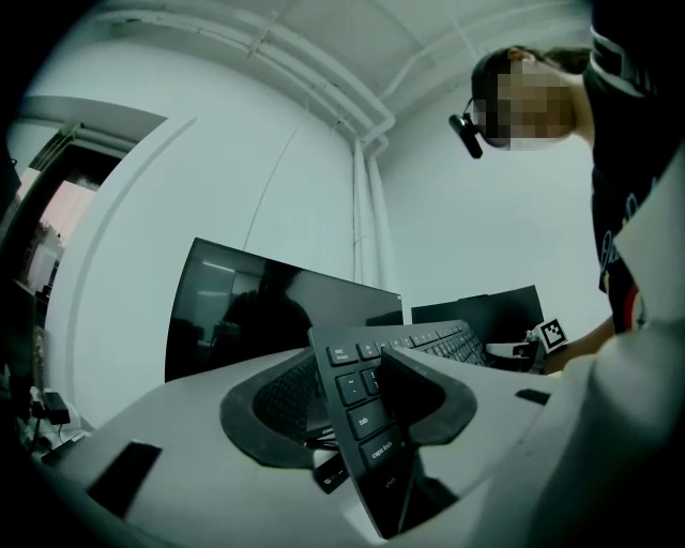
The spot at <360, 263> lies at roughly 789 mm from the camera.
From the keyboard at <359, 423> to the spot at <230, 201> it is 682 mm.
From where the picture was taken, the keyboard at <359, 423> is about 69 mm away.
